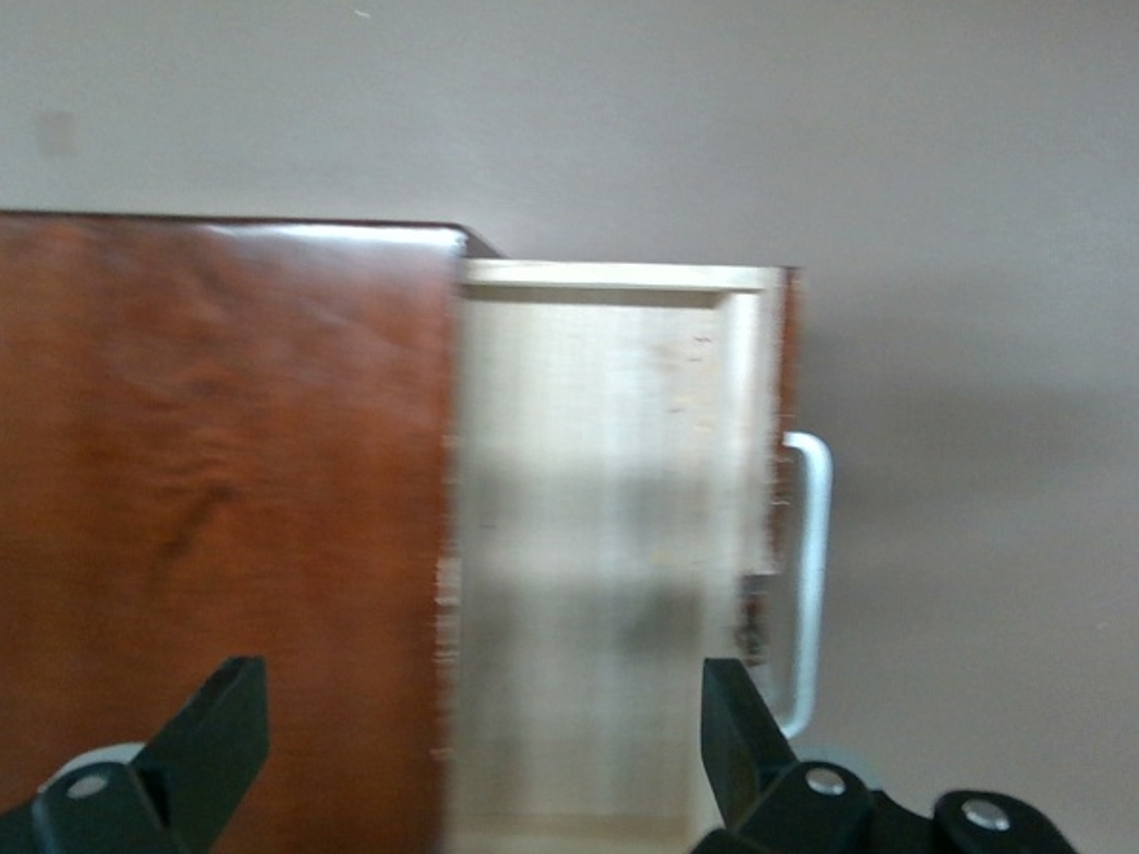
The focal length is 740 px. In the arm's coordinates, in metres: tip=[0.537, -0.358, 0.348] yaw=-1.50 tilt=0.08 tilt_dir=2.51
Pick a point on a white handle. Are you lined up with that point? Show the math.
White handle: at (809, 448)
Going straight down, the gripper lands at: (537, 455)
Gap right in the image ≈ 0.145 m
Gap up in the image ≈ 0.002 m
Image right, in the arm's axes = (cos(yaw), sin(yaw)) = (cos(-1.50), sin(-1.50)) = (0.071, -0.997)
Image up, in the arm's axes = (-sin(yaw), cos(yaw)) = (0.997, 0.071)
Move = gap right * image right + gap up * image up = 0.145 * (0.071, -0.997) + 0.002 * (0.997, 0.071) = (0.012, -0.144) m
New position = tip + move = (0.537, -0.358) + (0.012, -0.144) = (0.549, -0.502) m
Length of the move = sqrt(0.012^2 + (-0.144)^2) = 0.144 m
Lined up (within 0.02 m)? 0.144 >= 0.02, so no
